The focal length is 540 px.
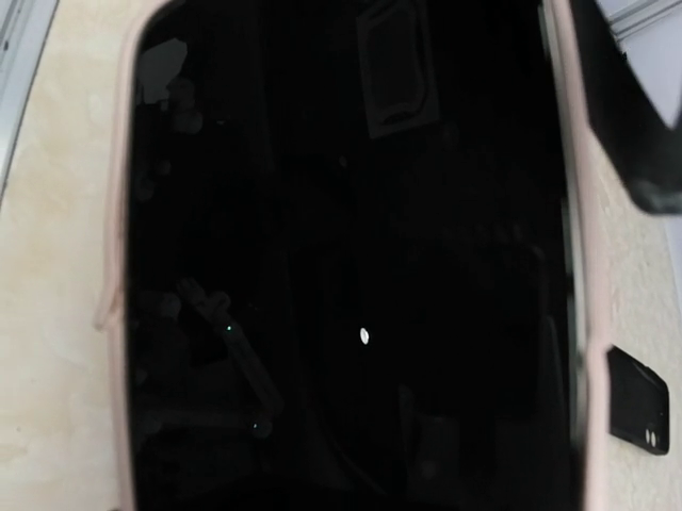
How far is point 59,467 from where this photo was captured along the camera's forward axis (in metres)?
0.174

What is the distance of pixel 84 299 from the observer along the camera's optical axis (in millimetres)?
196

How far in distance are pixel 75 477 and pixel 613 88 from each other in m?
0.200

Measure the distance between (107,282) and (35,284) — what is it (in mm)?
28

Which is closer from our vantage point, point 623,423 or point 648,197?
point 648,197

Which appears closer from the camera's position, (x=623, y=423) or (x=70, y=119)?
(x=70, y=119)

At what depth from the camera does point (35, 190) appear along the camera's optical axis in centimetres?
19.3

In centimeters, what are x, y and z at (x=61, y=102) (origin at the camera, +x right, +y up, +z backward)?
(-11.5, 6.4, -20.8)

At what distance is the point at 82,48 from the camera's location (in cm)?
21.9

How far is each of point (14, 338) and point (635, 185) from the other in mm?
193

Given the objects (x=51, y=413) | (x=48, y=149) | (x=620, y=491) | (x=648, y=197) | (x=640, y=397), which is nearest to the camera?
(x=648, y=197)

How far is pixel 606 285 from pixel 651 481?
0.196 m

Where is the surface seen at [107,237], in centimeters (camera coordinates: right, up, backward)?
(-9.1, 0.7, -20.7)

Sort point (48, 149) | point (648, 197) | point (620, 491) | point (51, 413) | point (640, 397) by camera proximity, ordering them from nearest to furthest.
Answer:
point (648, 197) < point (51, 413) < point (48, 149) < point (620, 491) < point (640, 397)

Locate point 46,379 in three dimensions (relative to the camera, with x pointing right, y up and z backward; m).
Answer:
(-0.104, -0.045, -0.180)

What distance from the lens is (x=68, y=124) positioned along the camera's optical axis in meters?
0.208

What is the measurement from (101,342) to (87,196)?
5.9 cm

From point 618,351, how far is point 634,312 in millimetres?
89

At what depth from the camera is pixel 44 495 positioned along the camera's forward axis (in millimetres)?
168

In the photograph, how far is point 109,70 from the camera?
8.87 inches

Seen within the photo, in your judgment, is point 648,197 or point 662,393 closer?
point 648,197

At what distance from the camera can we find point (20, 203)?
0.189 m

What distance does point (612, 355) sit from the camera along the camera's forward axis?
434 millimetres
